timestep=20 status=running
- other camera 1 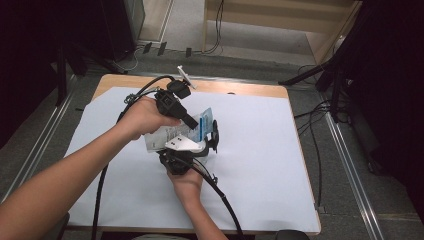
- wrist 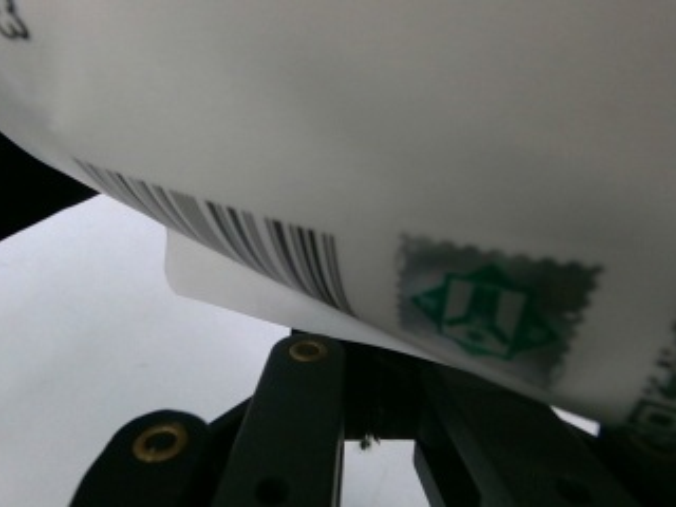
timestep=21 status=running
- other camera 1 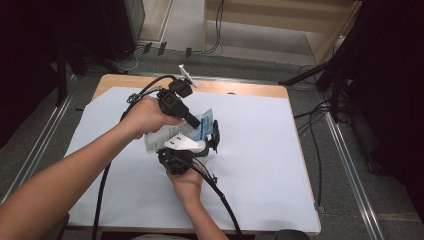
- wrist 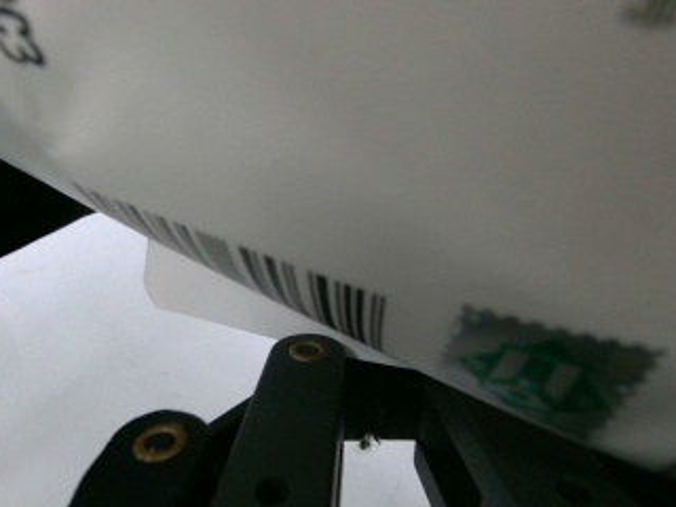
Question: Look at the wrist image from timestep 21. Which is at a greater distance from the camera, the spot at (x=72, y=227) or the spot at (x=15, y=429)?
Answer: The spot at (x=72, y=227)

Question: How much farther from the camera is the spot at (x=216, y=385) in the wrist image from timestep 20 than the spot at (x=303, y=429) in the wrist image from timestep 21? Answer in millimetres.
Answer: 130mm

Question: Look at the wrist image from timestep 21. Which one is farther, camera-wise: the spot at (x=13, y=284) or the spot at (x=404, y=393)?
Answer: The spot at (x=13, y=284)

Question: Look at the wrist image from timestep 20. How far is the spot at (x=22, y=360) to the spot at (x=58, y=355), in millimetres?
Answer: 19mm

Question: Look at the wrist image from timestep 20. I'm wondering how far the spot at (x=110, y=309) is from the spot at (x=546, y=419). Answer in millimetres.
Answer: 228mm

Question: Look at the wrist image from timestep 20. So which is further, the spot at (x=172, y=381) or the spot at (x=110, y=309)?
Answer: The spot at (x=110, y=309)

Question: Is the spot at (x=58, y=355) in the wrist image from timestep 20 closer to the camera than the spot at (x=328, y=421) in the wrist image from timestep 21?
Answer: No

